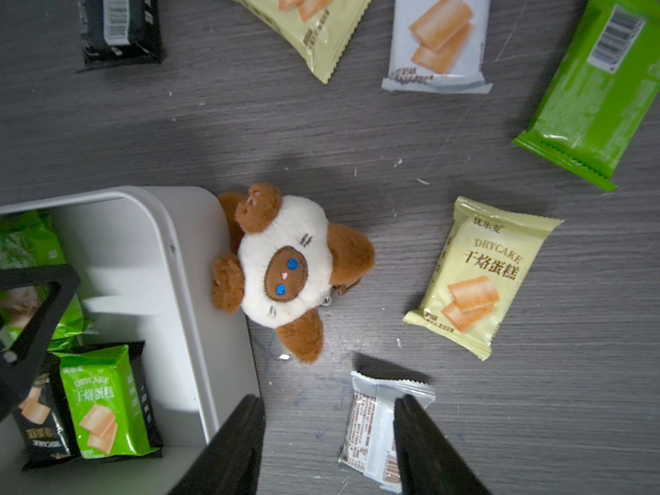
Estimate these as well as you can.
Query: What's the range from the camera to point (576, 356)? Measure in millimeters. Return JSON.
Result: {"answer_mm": 167}
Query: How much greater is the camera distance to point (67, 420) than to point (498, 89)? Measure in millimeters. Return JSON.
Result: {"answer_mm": 51}
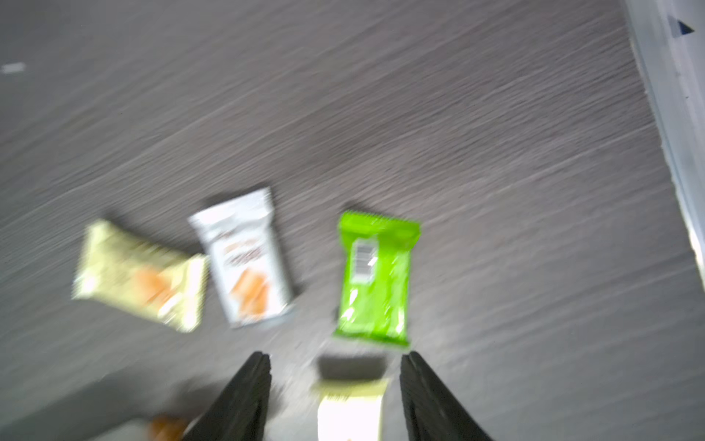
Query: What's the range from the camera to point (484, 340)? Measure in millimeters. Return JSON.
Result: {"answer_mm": 176}
